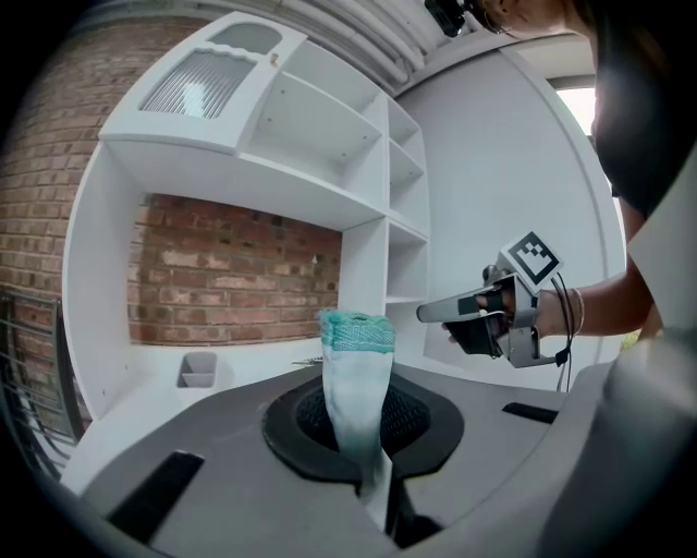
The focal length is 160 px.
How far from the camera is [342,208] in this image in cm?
44.7

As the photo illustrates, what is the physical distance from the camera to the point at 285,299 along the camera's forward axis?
0.590 meters

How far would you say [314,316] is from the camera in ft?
2.194

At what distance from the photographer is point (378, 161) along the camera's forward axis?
487mm

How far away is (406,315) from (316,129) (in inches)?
31.99

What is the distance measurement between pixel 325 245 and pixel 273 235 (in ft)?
0.717

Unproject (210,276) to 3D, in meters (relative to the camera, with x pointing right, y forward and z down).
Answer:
(-0.450, 0.424, -0.005)

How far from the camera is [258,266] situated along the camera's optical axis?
0.525 meters

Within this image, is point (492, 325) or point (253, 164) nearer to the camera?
point (492, 325)

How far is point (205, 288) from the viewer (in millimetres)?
414

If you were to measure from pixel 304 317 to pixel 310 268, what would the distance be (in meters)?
0.201

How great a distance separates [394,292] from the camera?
2.459 ft

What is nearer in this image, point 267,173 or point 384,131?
point 267,173

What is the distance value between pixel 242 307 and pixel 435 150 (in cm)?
126.6

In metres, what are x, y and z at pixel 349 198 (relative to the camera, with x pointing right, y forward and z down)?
(-0.011, 0.389, -0.199)

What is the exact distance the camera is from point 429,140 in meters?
0.811

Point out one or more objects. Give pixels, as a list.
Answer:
- pouch (356, 375)

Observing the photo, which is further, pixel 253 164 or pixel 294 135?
pixel 294 135
